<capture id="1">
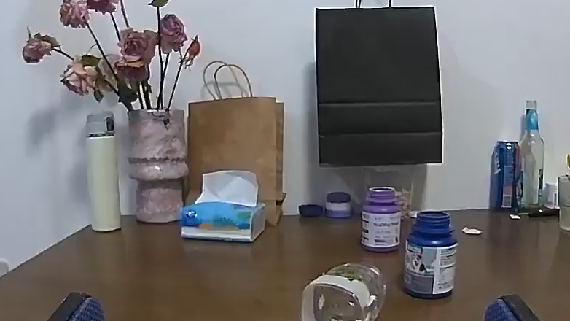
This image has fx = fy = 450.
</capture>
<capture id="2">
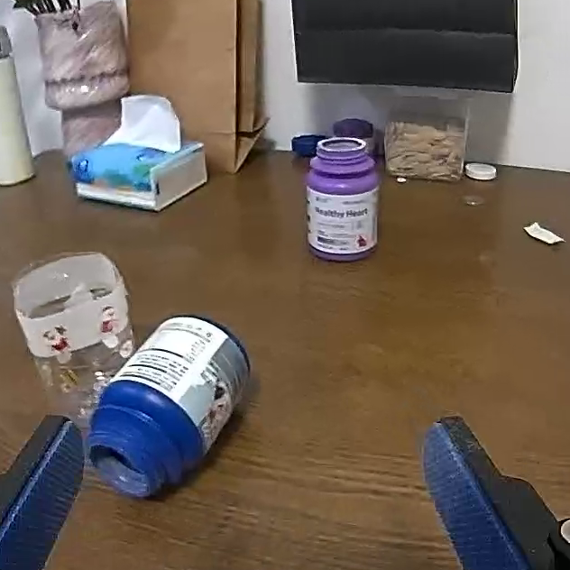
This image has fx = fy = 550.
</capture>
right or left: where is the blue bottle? left
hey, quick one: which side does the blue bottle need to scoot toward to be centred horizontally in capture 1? left
